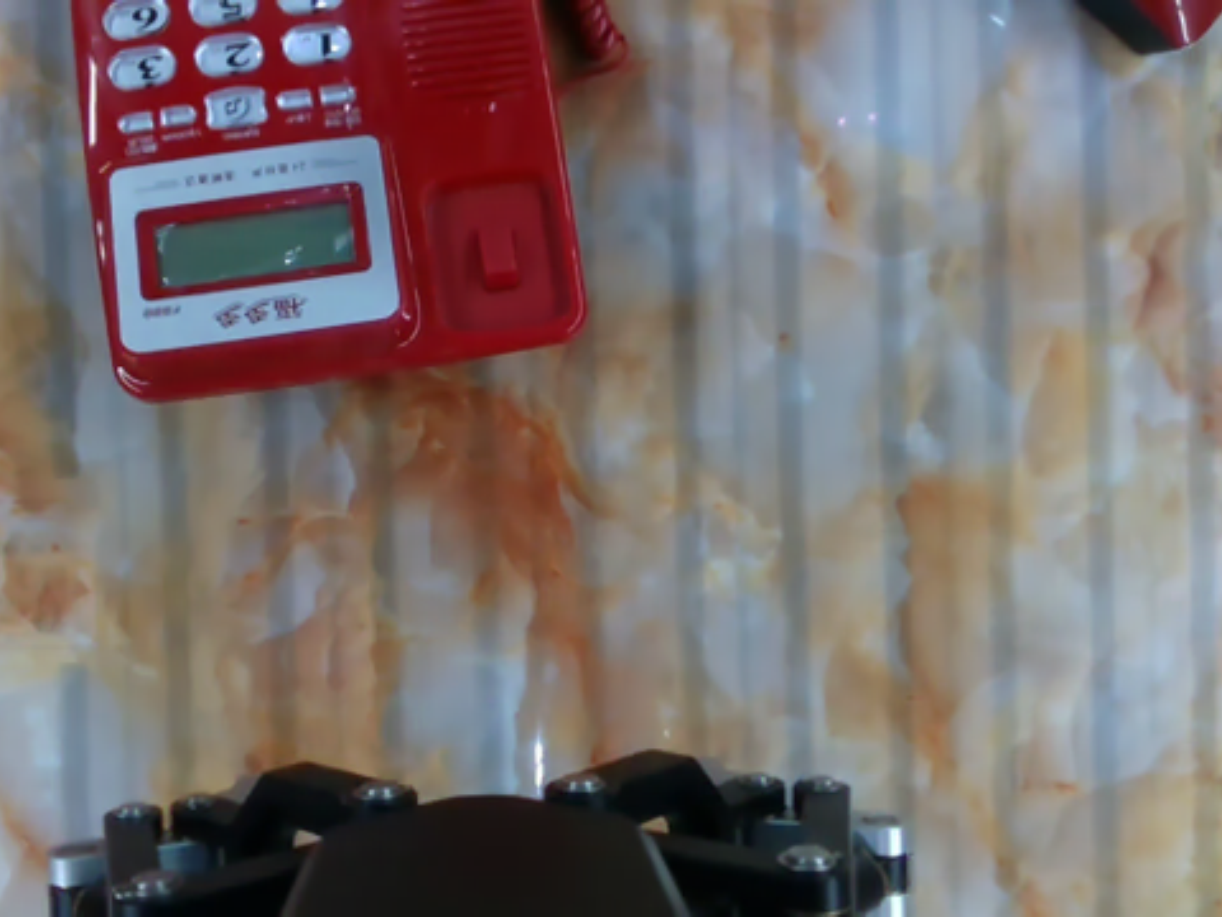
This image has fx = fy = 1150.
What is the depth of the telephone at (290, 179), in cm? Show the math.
Real span ~ 16.1 cm
Edge pixels: (93, 204), (560, 146)
Apparent span = sqrt((560 - 93)**2 + (204 - 146)**2) = 471 px
Depth = focal length * real span / apparent span = 1150 * 16.1 / 471 = 39.3 cm
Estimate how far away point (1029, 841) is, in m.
0.453
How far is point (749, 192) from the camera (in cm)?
44.8
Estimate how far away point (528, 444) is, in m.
0.448
